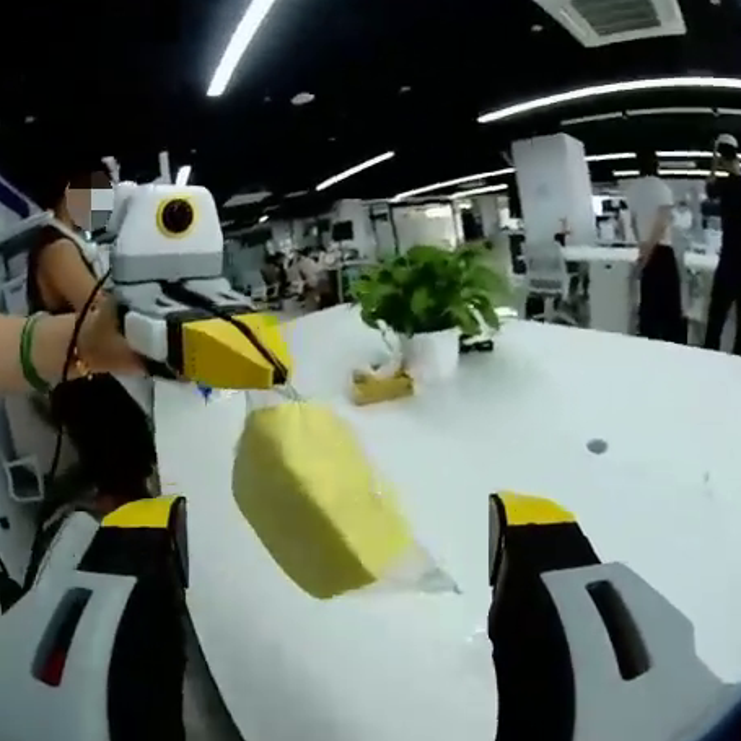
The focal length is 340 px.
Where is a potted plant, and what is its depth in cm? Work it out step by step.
Position in the image: (430, 293)
Edges: (398, 256), (467, 335)
Size in the image = sqrt((467 - 398)^2 + (335 - 256)^2) = 105 px
Physical size ≈ 23.4 cm
Distance = focal length * physical size / size in the image = 340 * 23.4 / 105 = 75.8 cm
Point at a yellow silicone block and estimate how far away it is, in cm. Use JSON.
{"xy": [311, 497], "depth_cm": 12.1}
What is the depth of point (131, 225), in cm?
18.0
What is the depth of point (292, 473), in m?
0.126
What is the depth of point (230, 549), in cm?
40.6
